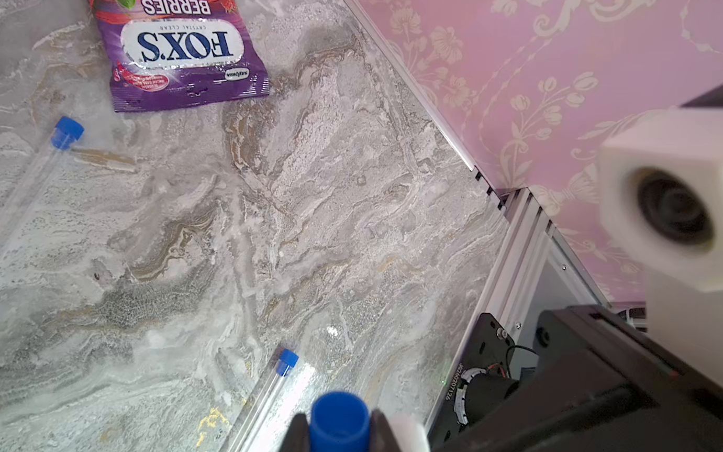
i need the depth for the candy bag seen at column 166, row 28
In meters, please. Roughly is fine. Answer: 0.28 m.
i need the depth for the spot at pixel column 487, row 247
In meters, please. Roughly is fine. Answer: 0.51 m.
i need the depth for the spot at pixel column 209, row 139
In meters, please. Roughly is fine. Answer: 0.31 m.
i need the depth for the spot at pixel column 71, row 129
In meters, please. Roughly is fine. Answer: 0.25 m.
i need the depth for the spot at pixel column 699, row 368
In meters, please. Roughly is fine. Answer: 0.12 m.
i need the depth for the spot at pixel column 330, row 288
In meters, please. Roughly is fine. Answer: 0.36 m.
